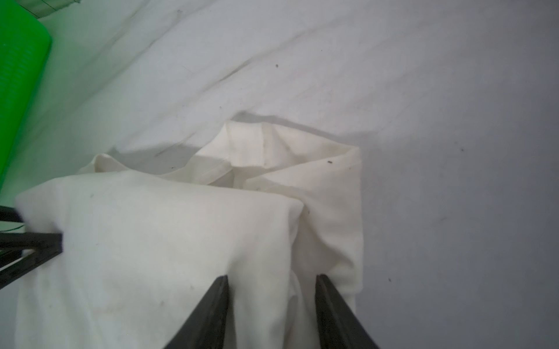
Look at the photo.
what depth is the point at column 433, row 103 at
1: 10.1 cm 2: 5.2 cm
1

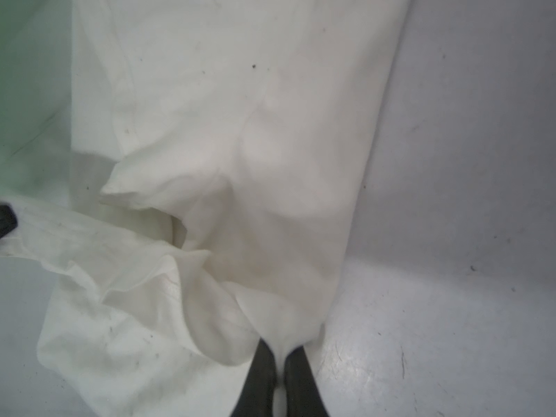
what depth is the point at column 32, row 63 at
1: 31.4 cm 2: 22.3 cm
2

